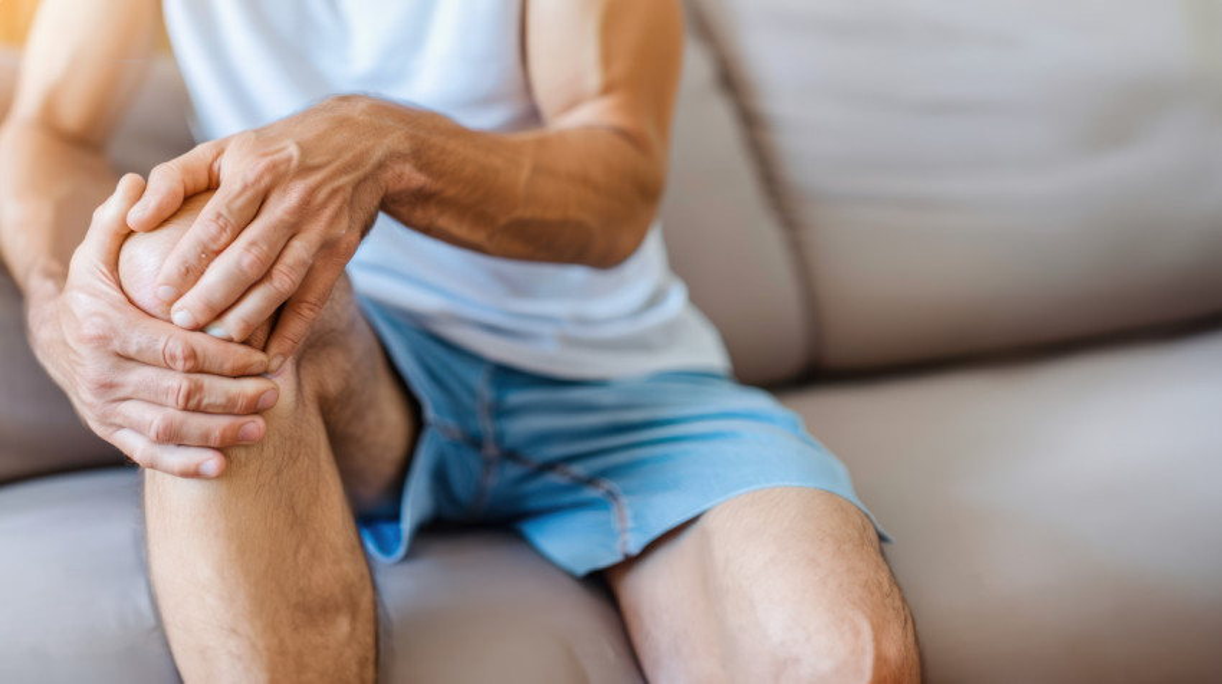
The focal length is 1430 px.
Input: Where along the depth axis is the blue denim shorts, counting from the camera? In cm, please. Number only.
Output: 136
